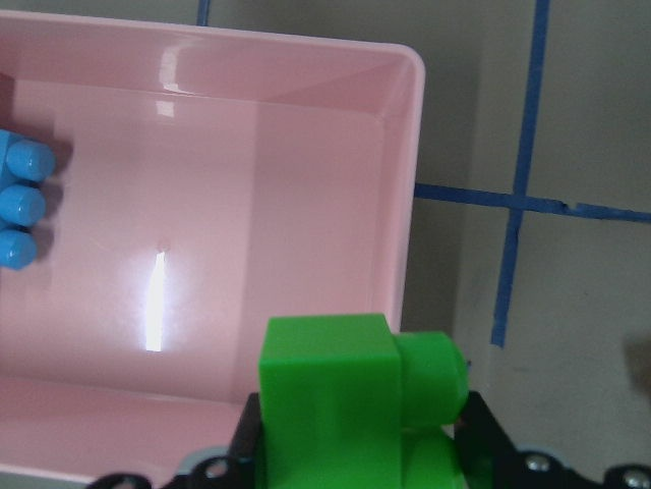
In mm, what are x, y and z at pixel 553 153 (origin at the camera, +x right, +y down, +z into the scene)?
(160, -64, 334)

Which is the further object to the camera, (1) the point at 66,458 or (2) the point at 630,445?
(2) the point at 630,445

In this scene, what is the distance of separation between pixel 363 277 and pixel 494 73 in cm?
17.1

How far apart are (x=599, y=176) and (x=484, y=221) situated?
86mm

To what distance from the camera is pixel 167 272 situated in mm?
345

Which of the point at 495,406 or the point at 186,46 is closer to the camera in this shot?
the point at 186,46

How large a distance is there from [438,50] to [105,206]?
0.264 metres

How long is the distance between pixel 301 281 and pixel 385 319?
19.8 centimetres

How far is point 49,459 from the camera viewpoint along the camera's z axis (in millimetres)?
258

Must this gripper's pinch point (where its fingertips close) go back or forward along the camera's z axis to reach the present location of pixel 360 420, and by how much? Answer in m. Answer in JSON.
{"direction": "back", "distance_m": 0.033}

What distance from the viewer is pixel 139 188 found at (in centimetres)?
34.3

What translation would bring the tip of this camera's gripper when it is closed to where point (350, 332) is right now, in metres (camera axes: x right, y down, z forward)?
(-0.005, -0.032, -0.023)

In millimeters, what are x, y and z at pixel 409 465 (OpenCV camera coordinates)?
(23, 63, 135)

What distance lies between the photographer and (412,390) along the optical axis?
0.130 meters

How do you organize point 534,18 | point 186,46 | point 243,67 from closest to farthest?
point 186,46
point 243,67
point 534,18

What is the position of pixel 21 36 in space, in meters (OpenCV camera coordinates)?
(-0.173, -0.118, 0.266)

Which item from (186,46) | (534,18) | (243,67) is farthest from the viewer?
(534,18)

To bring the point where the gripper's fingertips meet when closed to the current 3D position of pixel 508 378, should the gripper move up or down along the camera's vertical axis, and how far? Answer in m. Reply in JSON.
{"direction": "down", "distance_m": 0.039}

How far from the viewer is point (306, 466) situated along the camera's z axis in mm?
129

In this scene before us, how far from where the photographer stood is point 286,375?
12.4cm

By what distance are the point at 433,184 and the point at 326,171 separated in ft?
0.254

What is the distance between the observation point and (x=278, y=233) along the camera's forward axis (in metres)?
0.341

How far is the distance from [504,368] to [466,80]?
20.7cm

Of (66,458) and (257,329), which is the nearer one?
(66,458)

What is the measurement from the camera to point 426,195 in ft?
1.105

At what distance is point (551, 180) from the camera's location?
0.335 m

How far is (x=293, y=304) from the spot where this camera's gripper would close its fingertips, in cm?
18.6
